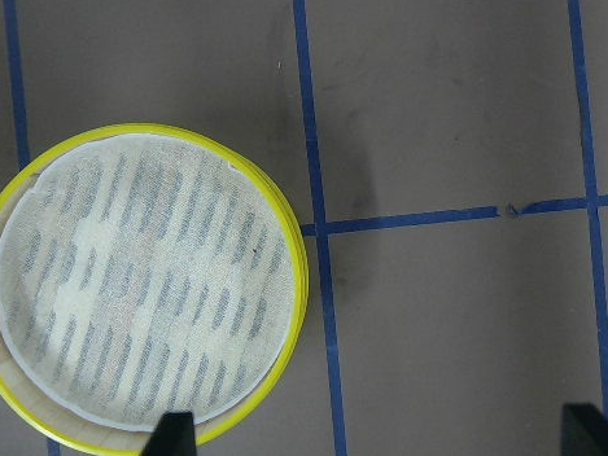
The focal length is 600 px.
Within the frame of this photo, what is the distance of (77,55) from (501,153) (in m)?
0.373

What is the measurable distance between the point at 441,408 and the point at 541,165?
23.0 cm

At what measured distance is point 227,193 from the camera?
43.0cm

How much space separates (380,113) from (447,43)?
3.32 inches

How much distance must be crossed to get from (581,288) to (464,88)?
0.203 m

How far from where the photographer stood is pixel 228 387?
0.446m

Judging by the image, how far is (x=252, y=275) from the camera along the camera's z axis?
437mm

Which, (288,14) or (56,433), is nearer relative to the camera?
(56,433)

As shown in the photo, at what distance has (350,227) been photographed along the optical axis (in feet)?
1.698

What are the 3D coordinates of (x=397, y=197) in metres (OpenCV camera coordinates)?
(0.081, -0.026, 0.515)

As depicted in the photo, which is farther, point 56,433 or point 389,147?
point 389,147

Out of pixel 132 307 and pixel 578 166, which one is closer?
pixel 132 307

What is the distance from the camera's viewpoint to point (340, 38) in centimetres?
50.6

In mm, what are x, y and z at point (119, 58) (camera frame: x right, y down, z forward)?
(-156, -144, 510)

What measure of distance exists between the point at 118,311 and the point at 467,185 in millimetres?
300

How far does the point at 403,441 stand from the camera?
530 mm

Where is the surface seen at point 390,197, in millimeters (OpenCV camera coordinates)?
(75, -26, 515)

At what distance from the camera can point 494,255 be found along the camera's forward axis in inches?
20.37

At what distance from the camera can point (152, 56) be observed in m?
0.510

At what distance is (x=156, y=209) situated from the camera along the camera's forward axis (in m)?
0.434

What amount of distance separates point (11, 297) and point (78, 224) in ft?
0.222
